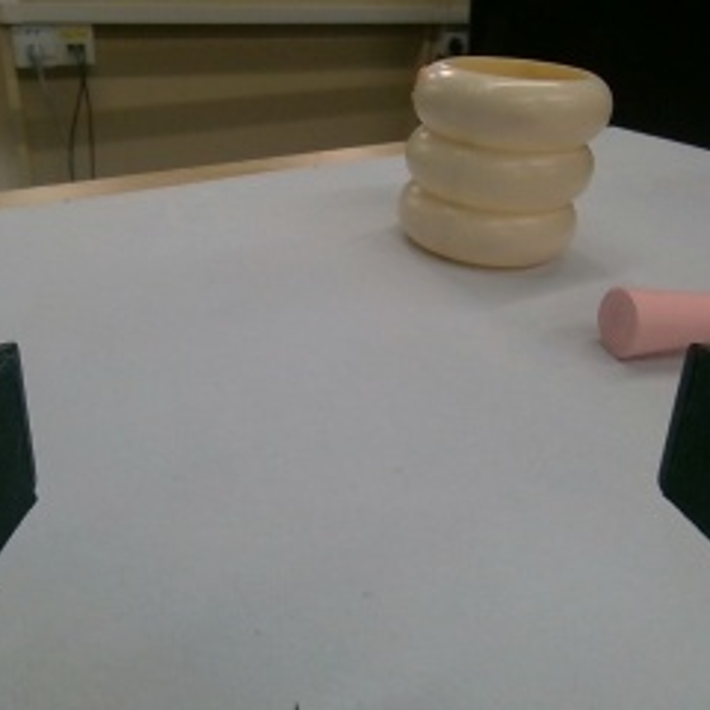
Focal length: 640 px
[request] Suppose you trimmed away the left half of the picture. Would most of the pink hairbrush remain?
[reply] yes
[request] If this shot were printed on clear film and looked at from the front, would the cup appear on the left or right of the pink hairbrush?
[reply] left
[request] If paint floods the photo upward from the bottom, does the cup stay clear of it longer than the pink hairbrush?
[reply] yes
